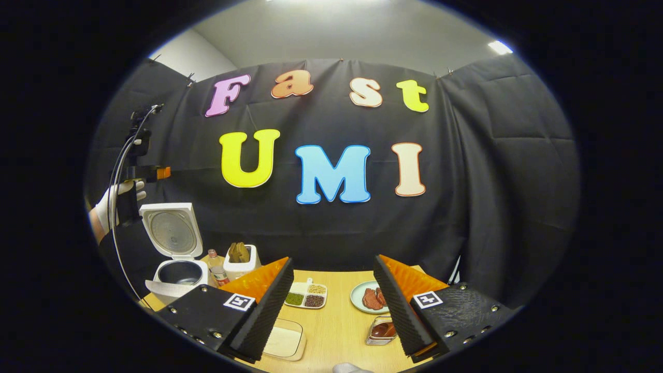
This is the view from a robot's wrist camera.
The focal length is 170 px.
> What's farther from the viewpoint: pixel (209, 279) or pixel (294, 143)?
pixel (294, 143)
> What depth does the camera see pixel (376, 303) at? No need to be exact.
430 mm
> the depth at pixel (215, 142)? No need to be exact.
693 mm
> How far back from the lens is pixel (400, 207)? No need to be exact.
782 mm
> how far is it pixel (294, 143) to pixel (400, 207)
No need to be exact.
626 mm
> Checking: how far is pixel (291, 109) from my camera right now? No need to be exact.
729 mm
